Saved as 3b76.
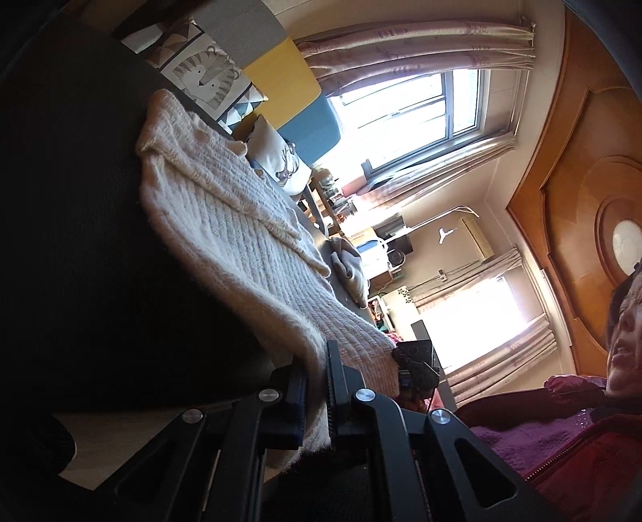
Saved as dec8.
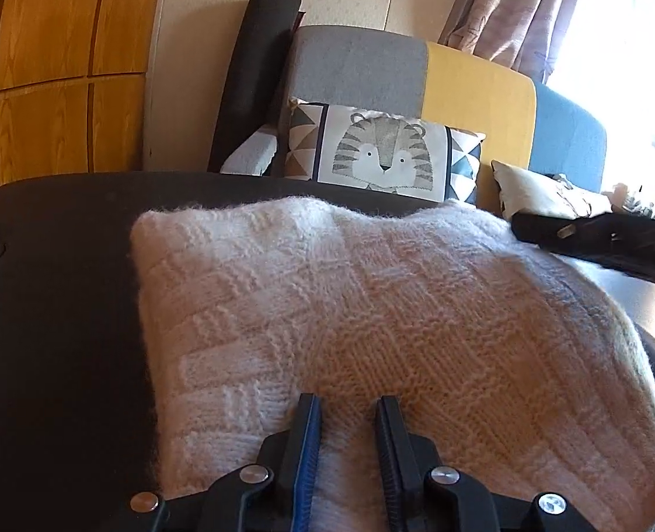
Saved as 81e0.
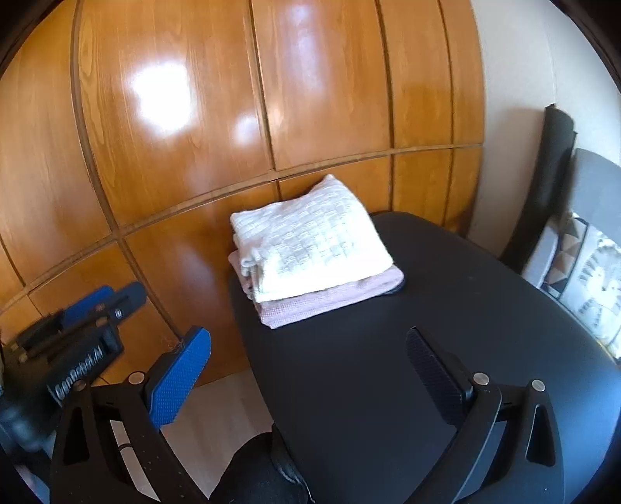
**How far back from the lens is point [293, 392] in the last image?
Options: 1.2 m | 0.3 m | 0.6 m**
0.3 m

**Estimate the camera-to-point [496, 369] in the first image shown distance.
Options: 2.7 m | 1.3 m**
2.7 m

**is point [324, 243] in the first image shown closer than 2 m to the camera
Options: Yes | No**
Yes

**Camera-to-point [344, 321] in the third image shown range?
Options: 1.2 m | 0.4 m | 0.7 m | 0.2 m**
0.4 m

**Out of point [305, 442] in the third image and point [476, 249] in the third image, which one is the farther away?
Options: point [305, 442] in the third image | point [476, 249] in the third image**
point [476, 249] in the third image

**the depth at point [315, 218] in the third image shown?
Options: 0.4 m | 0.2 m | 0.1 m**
0.4 m

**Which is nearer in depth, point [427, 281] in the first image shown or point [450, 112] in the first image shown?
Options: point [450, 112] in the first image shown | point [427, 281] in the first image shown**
point [450, 112] in the first image shown

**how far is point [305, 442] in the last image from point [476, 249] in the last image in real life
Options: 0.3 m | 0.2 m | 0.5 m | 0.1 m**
0.5 m

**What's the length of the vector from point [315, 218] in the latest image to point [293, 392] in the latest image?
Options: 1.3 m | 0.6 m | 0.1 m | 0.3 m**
0.3 m

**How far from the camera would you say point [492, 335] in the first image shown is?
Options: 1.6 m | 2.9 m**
2.9 m

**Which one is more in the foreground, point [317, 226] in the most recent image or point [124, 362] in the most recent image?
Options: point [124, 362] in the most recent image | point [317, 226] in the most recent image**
point [317, 226] in the most recent image

